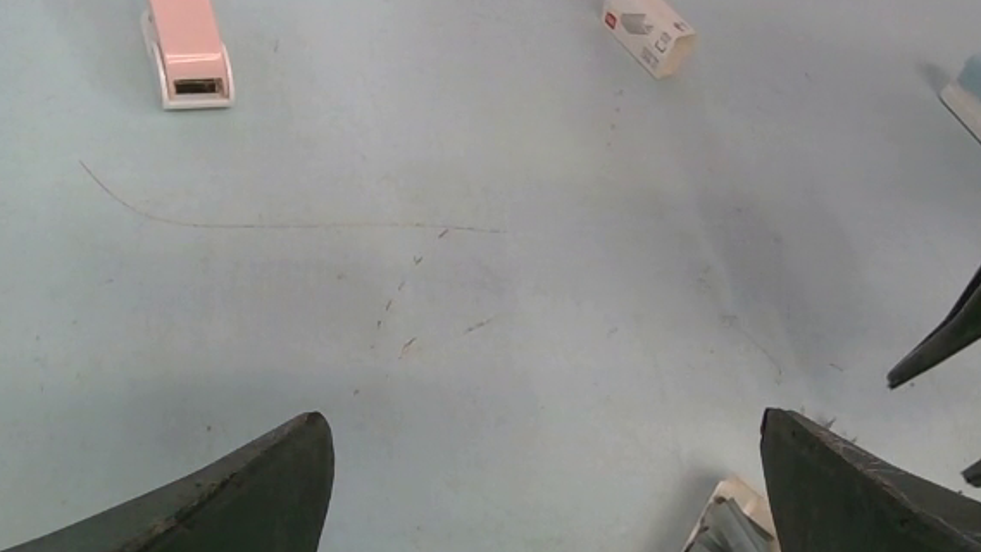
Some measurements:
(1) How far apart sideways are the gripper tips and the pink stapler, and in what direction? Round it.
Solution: left 14cm
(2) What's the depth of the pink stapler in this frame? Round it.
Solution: 29cm
